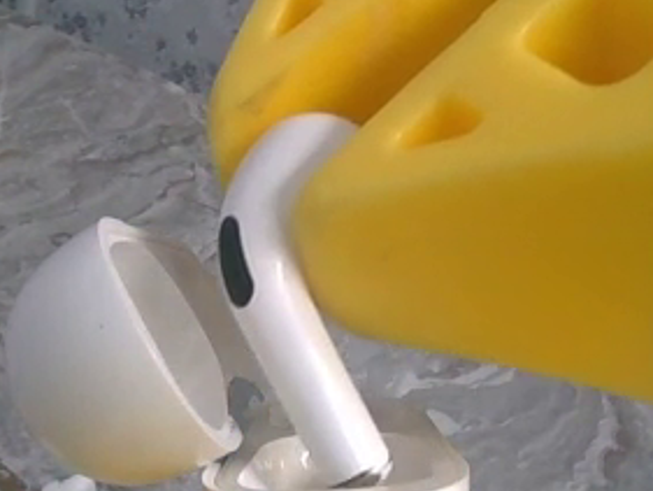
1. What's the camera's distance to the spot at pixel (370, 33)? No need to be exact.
8 cm
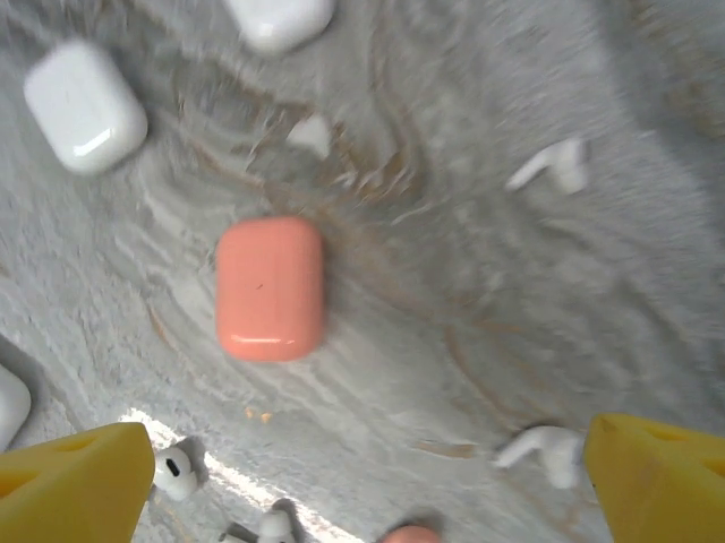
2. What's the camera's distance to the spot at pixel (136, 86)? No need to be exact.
22 cm
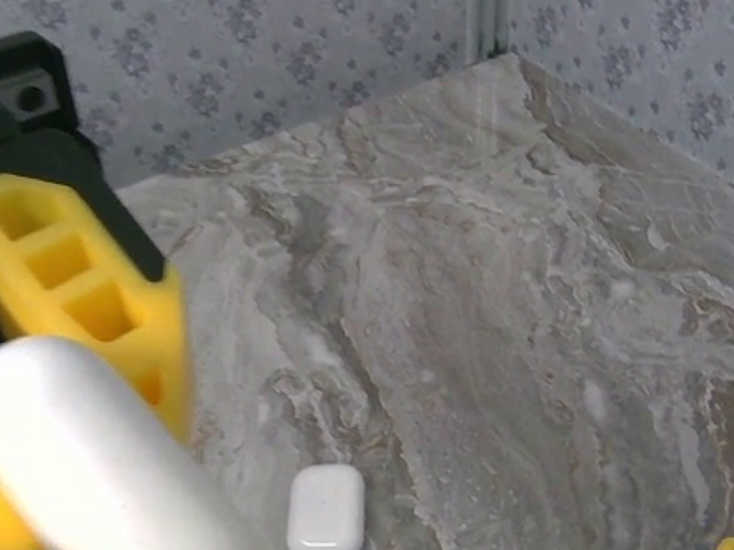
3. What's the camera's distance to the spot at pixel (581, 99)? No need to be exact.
74 cm
